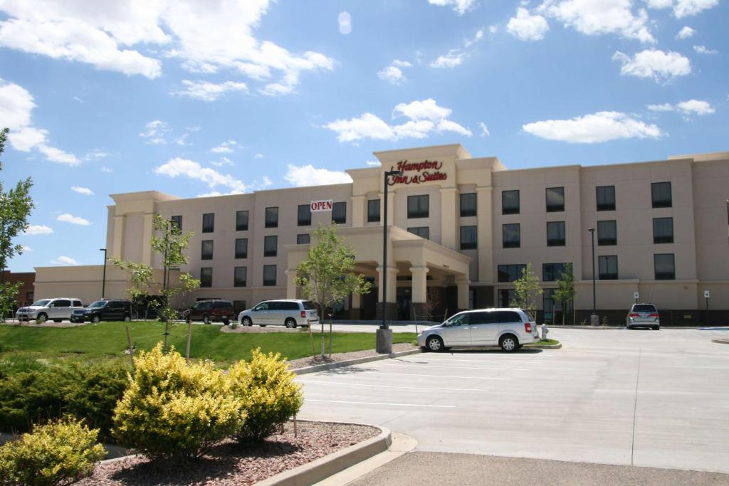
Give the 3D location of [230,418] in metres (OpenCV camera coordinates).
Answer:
(-1.41, 1.84, 6.38)

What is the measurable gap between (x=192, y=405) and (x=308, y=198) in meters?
54.8

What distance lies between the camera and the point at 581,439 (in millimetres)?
8766

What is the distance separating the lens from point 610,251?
168 ft

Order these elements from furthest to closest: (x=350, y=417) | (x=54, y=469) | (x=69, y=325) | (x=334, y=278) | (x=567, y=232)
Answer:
(x=567, y=232), (x=69, y=325), (x=334, y=278), (x=350, y=417), (x=54, y=469)

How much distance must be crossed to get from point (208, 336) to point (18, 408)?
2047cm

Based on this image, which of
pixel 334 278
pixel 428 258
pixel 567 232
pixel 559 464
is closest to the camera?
pixel 559 464

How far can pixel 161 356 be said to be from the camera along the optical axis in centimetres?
656

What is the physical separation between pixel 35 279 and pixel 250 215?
22.7 m

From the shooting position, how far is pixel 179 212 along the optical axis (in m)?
66.6

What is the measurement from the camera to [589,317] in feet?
164

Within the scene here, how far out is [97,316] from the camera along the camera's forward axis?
41312 mm

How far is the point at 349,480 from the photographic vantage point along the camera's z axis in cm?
664

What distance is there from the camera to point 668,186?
49.8 metres

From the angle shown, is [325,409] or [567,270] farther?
[567,270]

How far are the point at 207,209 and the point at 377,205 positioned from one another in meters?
19.8

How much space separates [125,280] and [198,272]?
28.6ft

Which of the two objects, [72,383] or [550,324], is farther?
[550,324]

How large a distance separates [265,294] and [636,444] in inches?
2126

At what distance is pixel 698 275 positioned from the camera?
49.1m

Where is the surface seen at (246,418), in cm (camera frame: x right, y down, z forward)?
(-138, 205, 711)

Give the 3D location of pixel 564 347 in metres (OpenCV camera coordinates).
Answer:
(8.84, 4.61, 26.84)

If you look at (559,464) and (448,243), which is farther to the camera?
(448,243)
